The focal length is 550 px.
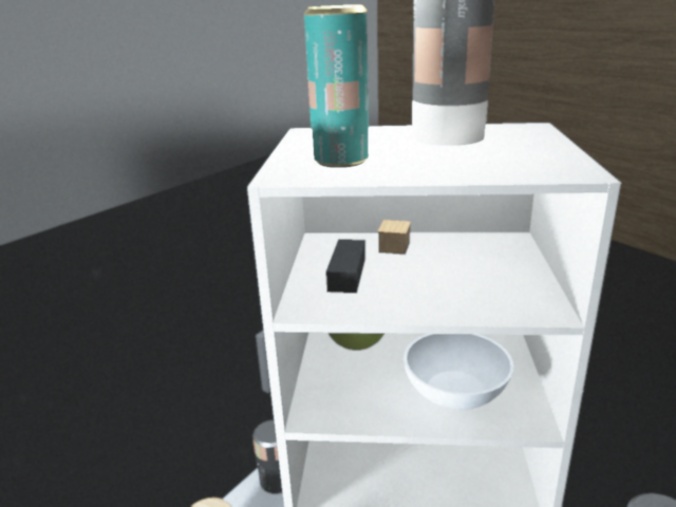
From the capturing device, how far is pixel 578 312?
1.663 ft

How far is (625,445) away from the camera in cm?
232.4

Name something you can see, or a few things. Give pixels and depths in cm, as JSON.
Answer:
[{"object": "bowl", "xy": [458, 369], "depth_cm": 65.1}, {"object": "block", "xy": [394, 237], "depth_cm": 63.6}, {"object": "can", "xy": [338, 85], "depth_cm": 46.7}]

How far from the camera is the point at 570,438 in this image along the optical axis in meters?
0.546

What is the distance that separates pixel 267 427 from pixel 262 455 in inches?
1.95

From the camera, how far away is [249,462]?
91.57 inches

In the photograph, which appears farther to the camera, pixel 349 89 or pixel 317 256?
pixel 317 256

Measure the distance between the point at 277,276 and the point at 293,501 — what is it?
0.274m

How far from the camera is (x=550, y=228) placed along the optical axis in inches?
23.41

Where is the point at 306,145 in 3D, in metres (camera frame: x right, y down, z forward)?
(-0.033, -0.115, 0.586)

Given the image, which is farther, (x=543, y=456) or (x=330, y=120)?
(x=543, y=456)

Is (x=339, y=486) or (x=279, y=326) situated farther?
(x=339, y=486)

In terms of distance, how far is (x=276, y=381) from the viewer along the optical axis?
1.797ft

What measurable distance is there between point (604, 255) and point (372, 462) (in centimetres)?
40.7

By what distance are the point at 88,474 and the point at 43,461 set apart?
0.796 feet

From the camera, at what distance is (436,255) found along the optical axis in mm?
639

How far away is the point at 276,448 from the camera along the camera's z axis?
96.1cm

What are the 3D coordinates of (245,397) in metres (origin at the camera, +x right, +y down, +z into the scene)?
(-0.452, 0.706, 2.702)
